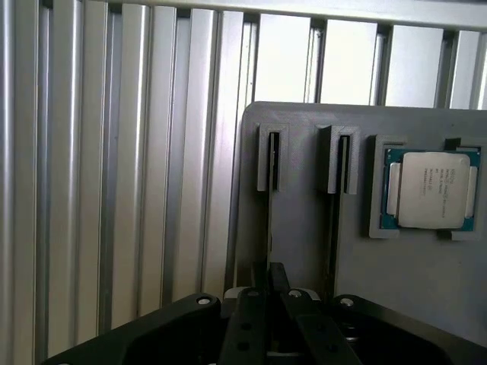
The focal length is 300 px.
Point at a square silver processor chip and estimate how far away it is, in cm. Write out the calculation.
Position in the image: (434, 190)
Opposite edges: (430, 228), (436, 152)
Span in pixels = sqrt((436 - 430)^2 + (228 - 152)^2) = 76 px
Actual span: about 4.2 cm
Distance = focal length * actual span / span in pixels = 300 * 4.2 / 76 = 16.6 cm
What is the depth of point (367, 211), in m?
0.17
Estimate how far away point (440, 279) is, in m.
0.18
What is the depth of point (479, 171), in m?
0.16
